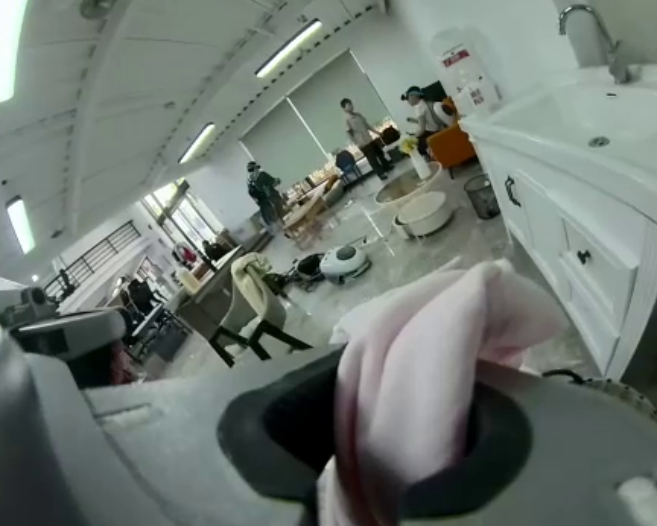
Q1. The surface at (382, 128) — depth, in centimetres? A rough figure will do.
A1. Roughly 439 cm from the viewpoint.

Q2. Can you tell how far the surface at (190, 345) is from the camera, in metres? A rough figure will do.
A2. 3.73 m, roughly.

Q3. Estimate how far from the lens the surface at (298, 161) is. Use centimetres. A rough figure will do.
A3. Roughly 522 cm.

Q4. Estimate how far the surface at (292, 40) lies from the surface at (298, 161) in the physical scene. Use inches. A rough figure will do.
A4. I'd say 116 in.

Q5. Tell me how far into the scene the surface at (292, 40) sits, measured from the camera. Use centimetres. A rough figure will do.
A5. Its depth is about 235 cm.

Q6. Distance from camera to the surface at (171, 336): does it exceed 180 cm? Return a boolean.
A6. true

